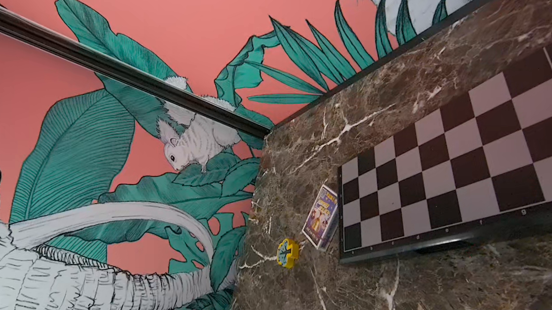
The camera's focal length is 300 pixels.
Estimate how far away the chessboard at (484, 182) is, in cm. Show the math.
True span: about 14.3 cm
Edge pixels: (468, 91), (495, 239)
Span in the image = sqrt((495 - 468)^2 + (239 - 91)^2) = 150 px
Distance from the camera = focal length * true span / span in the image = 300 * 14.3 / 150 = 28.6 cm
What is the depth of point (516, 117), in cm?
26.9
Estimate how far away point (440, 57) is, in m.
0.396
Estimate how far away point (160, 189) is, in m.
0.771
